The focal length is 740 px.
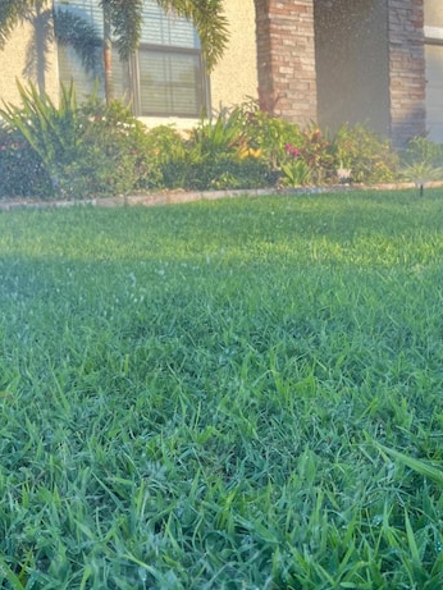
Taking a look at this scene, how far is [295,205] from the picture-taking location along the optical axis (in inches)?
247

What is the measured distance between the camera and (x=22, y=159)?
779 cm

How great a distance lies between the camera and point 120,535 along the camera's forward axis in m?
1.21

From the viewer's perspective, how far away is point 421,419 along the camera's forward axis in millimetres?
1556

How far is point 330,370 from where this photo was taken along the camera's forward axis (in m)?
1.84

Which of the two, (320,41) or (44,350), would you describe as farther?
(320,41)

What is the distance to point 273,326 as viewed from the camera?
7.37ft

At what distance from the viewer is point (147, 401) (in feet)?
5.60

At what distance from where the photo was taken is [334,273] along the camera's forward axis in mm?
3013

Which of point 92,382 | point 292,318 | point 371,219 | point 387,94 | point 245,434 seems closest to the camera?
point 245,434

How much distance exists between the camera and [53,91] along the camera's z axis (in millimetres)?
8824

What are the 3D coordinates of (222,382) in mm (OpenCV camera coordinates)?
(3, 210, 1801)

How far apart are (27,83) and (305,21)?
3.78 m

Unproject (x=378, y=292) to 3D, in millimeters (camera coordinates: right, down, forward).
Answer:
(561, -9, 2621)

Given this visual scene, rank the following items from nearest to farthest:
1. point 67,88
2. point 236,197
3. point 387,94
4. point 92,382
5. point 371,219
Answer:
1. point 92,382
2. point 371,219
3. point 236,197
4. point 67,88
5. point 387,94

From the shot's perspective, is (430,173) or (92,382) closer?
(92,382)

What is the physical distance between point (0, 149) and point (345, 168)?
13.3 feet

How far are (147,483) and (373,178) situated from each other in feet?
27.4

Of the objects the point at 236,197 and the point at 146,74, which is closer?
the point at 236,197

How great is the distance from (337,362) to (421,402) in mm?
299

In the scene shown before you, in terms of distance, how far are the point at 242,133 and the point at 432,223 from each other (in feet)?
14.9

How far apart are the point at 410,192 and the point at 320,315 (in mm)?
5594

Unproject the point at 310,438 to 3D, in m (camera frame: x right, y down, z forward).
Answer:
(0.18, 0.29, 1.51)
